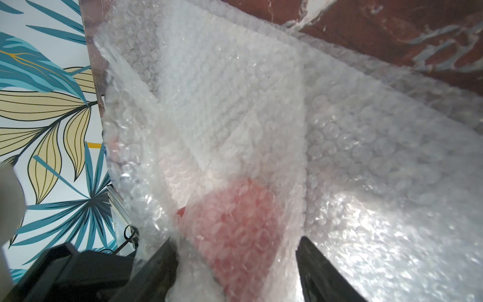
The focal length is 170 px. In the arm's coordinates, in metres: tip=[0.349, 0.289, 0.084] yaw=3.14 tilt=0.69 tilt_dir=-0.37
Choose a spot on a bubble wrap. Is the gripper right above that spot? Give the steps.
Bubble wrap: pixel (215, 79)
Where the gripper would land: (286, 196)
Gap right in the image ~ -0.063 m
Gap up in the image ~ 0.093 m
Image right, in the arm's axes = (cos(yaw), sin(yaw)) = (cos(3.14), sin(3.14)) = (-1.000, 0.002)
Image up, in the arm's axes = (-sin(yaw), cos(yaw)) = (-0.002, -1.000)
Move = gap right * image right + gap up * image up = -0.063 * (-1.000, 0.002) + 0.093 * (-0.002, -1.000) = (0.063, -0.093) m
New position = tip + move = (0.349, 0.289) + (0.063, -0.093) = (0.412, 0.196) m
Length of the move = sqrt(0.063**2 + (-0.093)**2) = 0.112 m
Lined up (within 0.02 m)? 0.112 >= 0.02, so no
